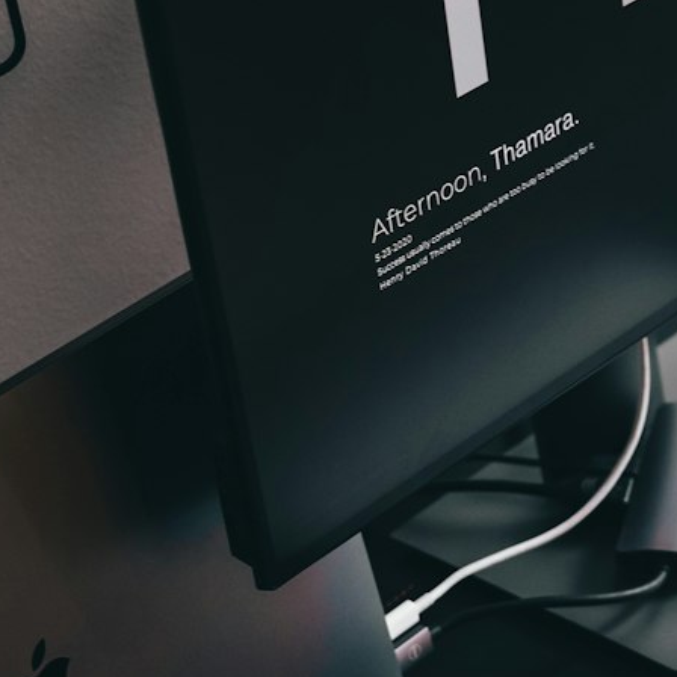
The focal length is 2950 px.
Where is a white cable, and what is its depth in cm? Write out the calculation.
Pixel: (546, 535)
Opposite edges: (392, 638), (649, 414)
Size in the image = sqrt((649 - 392)^2 + (638 - 414)^2) = 341 px
Real size: about 14.1 cm
Depth = focal length * real size / size in the image = 2950 * 14.1 / 341 = 122.0 cm
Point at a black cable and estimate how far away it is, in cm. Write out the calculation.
Pixel: (552, 602)
Opposite edges: (431, 624), (665, 584)
Size in the image = sqrt((665 - 431)^2 + (624 - 584)^2) = 237 px
Real size: about 10.1 cm
Depth = focal length * real size / size in the image = 2950 * 10.1 / 237 = 125.7 cm
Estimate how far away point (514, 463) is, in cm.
133.9
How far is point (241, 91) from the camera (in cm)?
102.0
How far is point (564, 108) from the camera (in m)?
1.14
